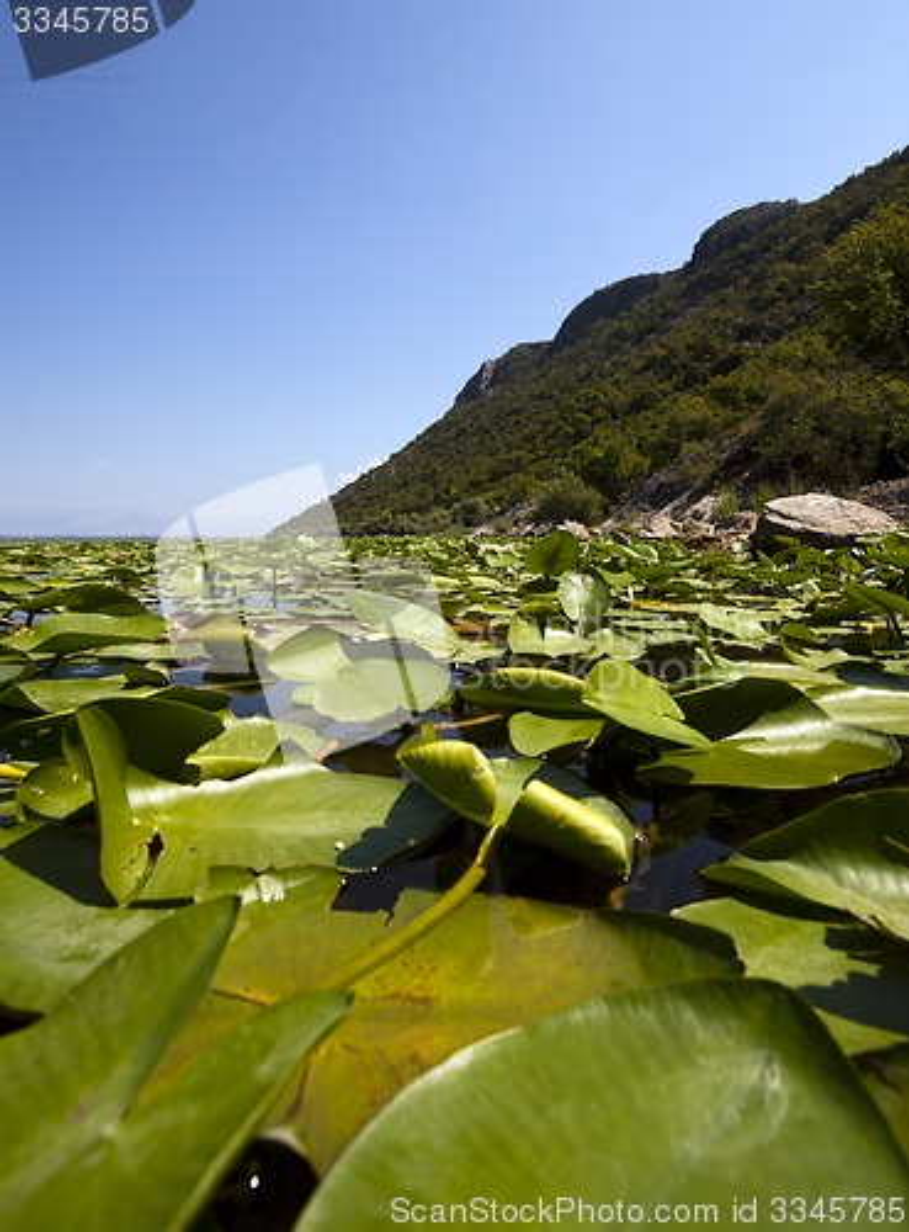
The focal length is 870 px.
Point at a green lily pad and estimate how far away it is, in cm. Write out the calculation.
Pixel: (782, 752)
Opposite edges: (644, 767), (895, 742)
Span in the image = √((895 - 644)² + (767 - 742)²) = 252 px
Real span ≈ 20.2 cm
Distance = focal length × real span / span in the image = 870 × 20.2 / 252 = 69.7 cm
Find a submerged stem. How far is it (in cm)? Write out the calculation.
Pixel: (415, 925)
Opposite edges: (314, 989), (501, 836)
Span in the image = √((501 - 314)² + (989 - 836)²) = 242 px
Real span ≈ 11.9 cm
Distance = focal length × real span / span in the image = 870 × 11.9 / 242 = 42.8 cm
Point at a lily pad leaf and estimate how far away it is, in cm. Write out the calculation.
Pixel: (442, 984)
Opposite edges: (225, 1009), (723, 940)
Span in the image = √((723 - 225)² + (1009 - 940)²) = 503 px
Real span ≈ 25.2 cm
Distance = focal length × real span / span in the image = 870 × 25.2 / 503 = 43.6 cm
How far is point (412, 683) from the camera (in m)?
0.888
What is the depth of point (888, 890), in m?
0.481
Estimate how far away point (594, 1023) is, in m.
0.348
